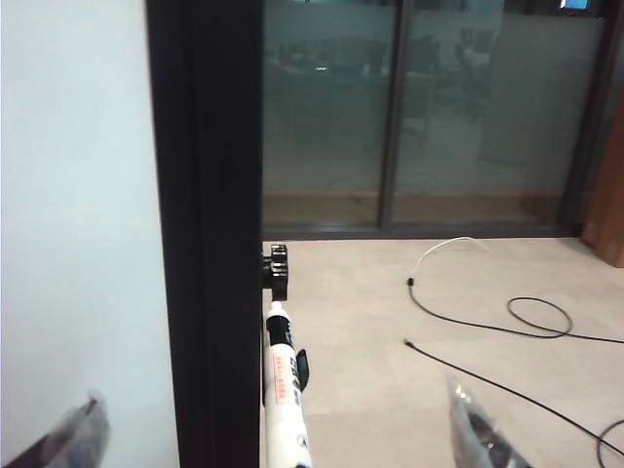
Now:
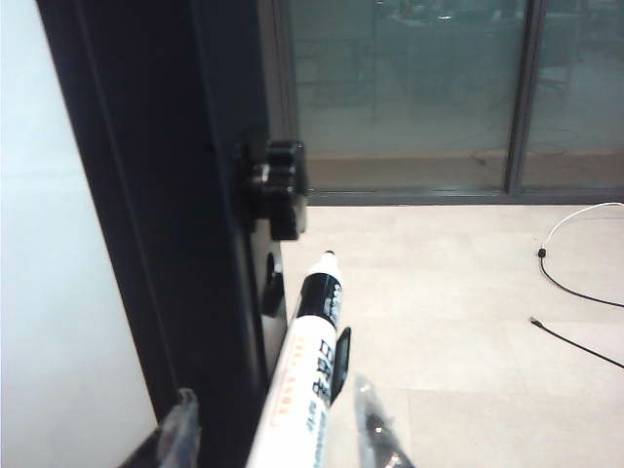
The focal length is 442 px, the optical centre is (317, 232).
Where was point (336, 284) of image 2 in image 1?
[288, 322]
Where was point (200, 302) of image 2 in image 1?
[234, 338]
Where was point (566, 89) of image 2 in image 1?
[424, 140]
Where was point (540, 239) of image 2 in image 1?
[409, 269]
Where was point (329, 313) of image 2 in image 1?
[289, 341]
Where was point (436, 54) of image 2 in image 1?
[316, 103]
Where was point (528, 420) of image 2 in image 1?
[406, 432]
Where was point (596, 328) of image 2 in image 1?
[456, 344]
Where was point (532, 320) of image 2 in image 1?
[406, 341]
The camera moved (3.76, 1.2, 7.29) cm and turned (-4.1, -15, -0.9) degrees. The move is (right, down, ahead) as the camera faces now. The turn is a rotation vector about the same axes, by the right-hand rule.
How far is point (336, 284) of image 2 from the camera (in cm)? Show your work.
Same point in image 1: (288, 322)
Lens distortion: small
Without the rotation = (288, 322) rotated by (4.1, 15, 0.9) degrees = (403, 291)
Disparity in x = 403 - 336 = 67 px
Pixels from centre = 403 - 317 = 86 px
Depth = (focal length * move right - pixels from centre * move ahead) / disparity = (442 * 3.76 - 86 * 7.29) / 67 = (1661.92 - 626.94) / 67 = 1034.98 / 67 = 15.4 cm
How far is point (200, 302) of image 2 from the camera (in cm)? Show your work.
Same point in image 1: (234, 338)
Lens distortion: small
Without the rotation = (234, 338) rotated by (4.1, 15, 0.9) degrees = (350, 303)
Disparity in x = 350 - 200 = 150 px
Pixels from centre = 350 - 317 = 33 px
Depth = (focal length * move right - pixels from centre * move ahead) / disparity = (442 * 3.76 - 33 * 7.29) / 150 = (1661.92 - 240.57) / 150 = 1421.35 / 150 = 9.5 cm
